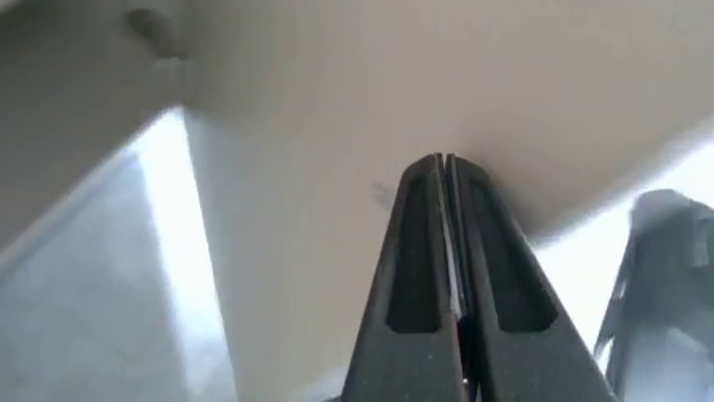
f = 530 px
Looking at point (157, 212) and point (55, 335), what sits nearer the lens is point (55, 335).
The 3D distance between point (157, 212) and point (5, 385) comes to 25.2 cm.
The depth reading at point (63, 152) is 59.3 cm.
